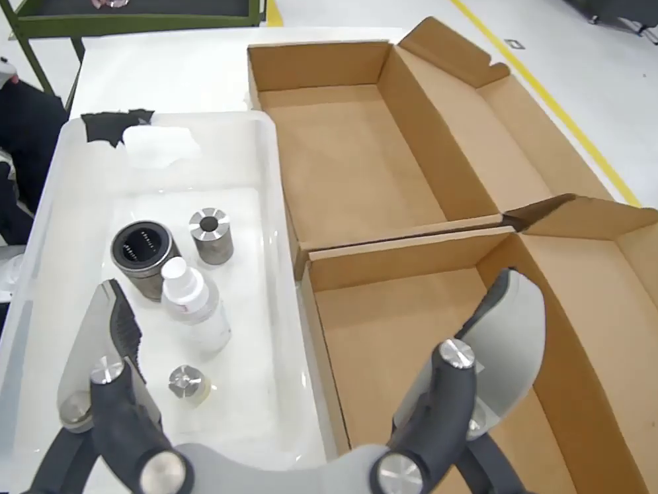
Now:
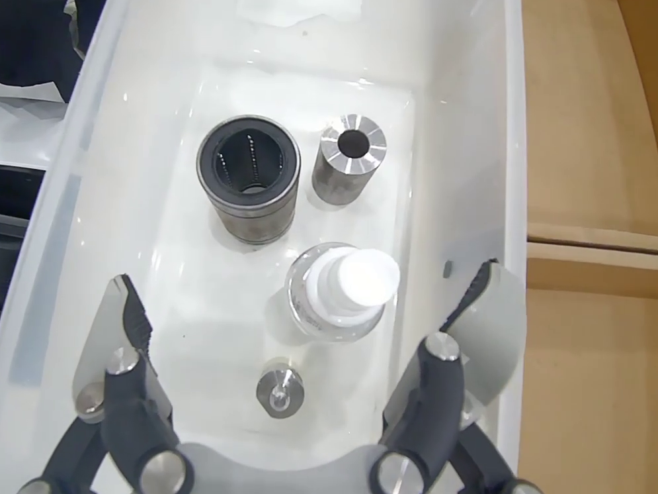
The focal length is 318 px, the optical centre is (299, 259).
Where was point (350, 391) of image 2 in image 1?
[246, 382]
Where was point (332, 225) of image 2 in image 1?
[216, 276]
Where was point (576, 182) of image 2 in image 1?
[372, 214]
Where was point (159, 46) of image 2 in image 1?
[83, 193]
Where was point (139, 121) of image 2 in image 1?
[74, 238]
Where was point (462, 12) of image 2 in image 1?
[256, 142]
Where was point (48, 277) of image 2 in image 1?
[26, 325]
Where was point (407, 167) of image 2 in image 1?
[260, 231]
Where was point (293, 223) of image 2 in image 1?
hidden
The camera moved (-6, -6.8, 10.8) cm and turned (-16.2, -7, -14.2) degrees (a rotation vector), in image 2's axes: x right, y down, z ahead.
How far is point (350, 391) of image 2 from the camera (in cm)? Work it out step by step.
Same point in image 1: (246, 382)
Lens distortion: small
Corrected for the turn = (246, 382) rotated by (16.2, 7, 14.2) degrees = (271, 276)
Shift in y = 276 - 391 = -115 px
Pixels from centre = 276 - 259 = 17 px
Depth = (focal length × move down - pixels from centre × move ahead) / shift = (318 × (-6.8) - 17 × 10.8) / (-115) = (-2162.4 - 183.6) / (-115) = -2346 / (-115) = 20.4 cm
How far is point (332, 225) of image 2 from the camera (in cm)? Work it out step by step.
Same point in image 1: (216, 276)
Lens distortion: small
Corrected for the turn = (216, 276) rotated by (16.2, 7, 14.2) degrees = (264, 170)
Shift in x = 264 - 332 = -68 px
Pixels from centre = 264 - 299 = -35 px
Depth = (focal length × move right - pixels from centre × move ahead) / shift = (318 × (-6) - (-35) × 10.8) / (-68) = (-1908 - (-378)) / (-68) = -1530 / (-68) = 22.5 cm
